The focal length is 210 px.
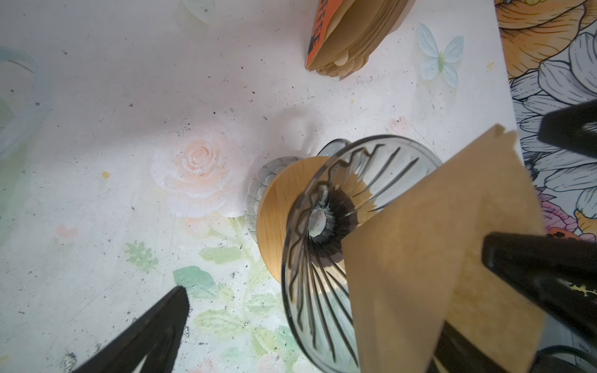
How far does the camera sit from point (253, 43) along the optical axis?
0.252 metres

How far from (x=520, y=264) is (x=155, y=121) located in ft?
0.920

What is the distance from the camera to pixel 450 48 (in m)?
0.354

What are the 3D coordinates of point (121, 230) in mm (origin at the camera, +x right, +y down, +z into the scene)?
(-172, 48, 212)

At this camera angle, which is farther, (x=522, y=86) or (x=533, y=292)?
(x=522, y=86)

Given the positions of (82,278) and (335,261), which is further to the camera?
(82,278)

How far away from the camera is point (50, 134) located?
7.69 inches

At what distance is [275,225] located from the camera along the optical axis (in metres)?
0.149

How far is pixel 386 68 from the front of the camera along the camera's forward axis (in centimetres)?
31.3

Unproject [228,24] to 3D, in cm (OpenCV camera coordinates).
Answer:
(-7.3, -16.8, 24.4)

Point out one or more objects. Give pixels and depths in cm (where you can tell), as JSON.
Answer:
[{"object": "coffee filter", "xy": [436, 258]}, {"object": "wooden collar", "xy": [274, 207], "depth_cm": 14.9}]

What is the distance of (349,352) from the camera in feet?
0.337

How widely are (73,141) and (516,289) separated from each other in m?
0.323

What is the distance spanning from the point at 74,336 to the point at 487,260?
0.327 metres

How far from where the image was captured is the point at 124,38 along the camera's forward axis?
21.3cm

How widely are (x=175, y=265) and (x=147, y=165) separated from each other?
10.5cm

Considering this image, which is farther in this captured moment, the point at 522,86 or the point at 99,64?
the point at 522,86

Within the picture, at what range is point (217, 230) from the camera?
0.790ft
